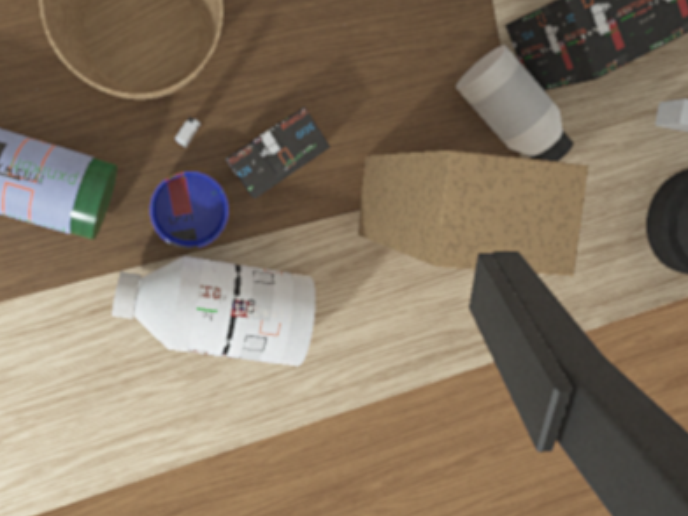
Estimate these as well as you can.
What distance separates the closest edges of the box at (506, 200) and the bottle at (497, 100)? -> 0.029 m
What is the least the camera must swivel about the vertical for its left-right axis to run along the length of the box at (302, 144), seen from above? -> 33 deg
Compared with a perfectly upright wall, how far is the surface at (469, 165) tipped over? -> 90 deg
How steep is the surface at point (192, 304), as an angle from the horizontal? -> 13 deg
